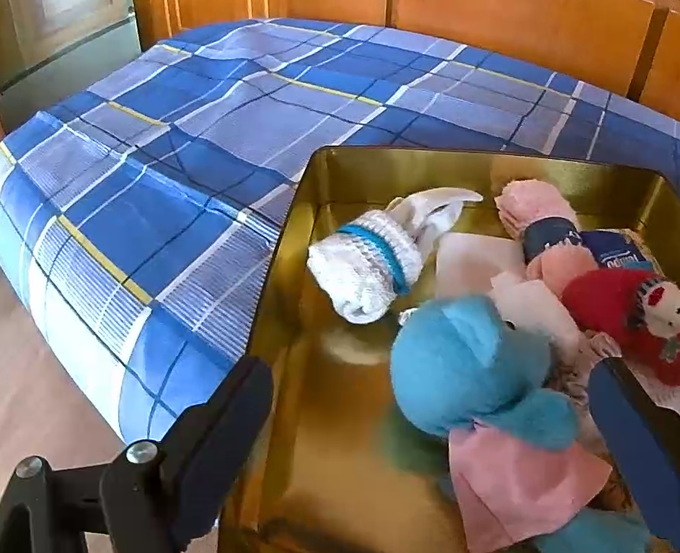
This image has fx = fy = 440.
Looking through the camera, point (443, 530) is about 7.3 inches away.
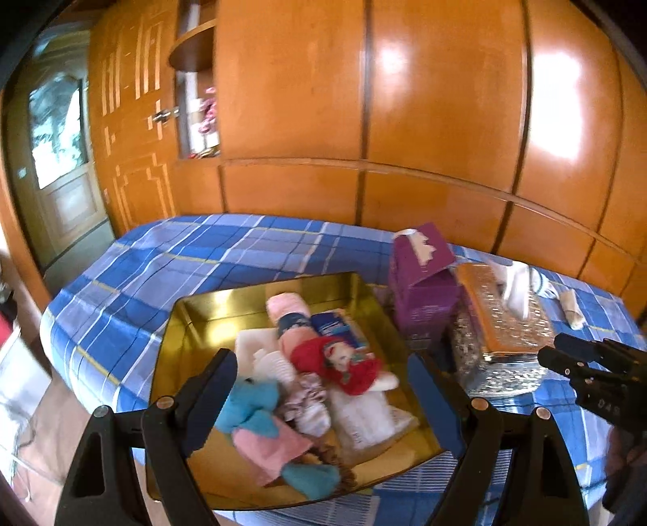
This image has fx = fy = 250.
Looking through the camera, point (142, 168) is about 41.3 inches away.
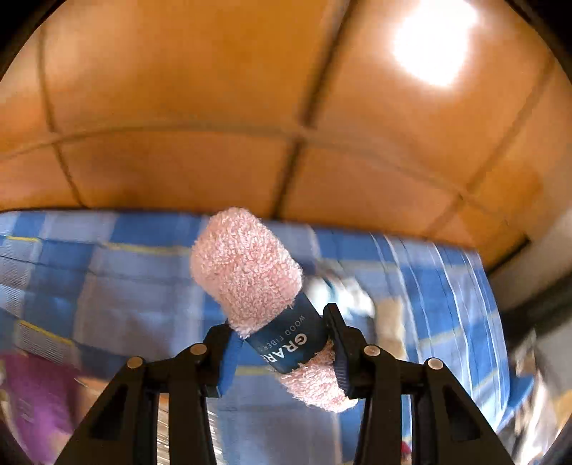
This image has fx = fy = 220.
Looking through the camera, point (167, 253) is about 11.1 inches away.
